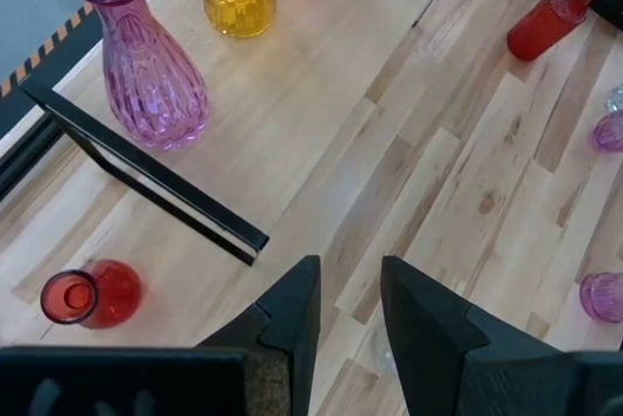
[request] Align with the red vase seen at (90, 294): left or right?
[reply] Left.
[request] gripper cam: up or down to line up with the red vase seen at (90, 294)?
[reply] Down.
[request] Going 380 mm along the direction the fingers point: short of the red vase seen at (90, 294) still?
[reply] No.
